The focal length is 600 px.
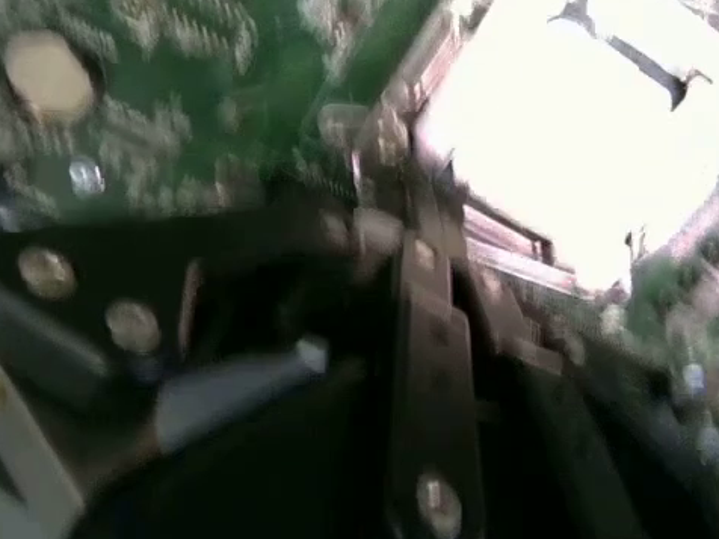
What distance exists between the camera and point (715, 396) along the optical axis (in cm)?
19.9

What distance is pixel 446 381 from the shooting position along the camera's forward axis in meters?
0.08

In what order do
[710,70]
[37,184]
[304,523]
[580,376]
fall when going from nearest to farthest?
[304,523], [580,376], [710,70], [37,184]

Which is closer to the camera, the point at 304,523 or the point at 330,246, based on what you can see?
the point at 304,523

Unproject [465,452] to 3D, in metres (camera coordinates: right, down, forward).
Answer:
(0.013, 0.022, 0.072)

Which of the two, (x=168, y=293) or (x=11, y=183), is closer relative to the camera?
(x=168, y=293)

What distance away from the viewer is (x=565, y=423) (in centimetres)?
8.3

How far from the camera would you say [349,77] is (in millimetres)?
146

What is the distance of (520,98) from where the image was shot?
0.458 feet

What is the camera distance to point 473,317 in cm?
10.6

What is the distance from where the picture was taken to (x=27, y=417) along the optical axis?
7.3cm

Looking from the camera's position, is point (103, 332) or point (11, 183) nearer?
point (103, 332)

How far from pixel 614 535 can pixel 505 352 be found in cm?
3.4

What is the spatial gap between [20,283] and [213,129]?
0.09 m

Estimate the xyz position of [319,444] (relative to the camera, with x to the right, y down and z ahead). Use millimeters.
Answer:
(-5, 21, 74)

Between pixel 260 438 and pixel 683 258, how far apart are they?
0.15m

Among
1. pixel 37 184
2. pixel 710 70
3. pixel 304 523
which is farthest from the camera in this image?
pixel 37 184

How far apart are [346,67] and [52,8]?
0.07 metres

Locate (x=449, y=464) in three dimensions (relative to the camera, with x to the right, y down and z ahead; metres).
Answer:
(0.010, 0.022, 0.069)

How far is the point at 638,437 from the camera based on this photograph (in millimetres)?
91

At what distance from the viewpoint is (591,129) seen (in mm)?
143

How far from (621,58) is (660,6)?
15mm

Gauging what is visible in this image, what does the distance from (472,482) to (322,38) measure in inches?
4.33
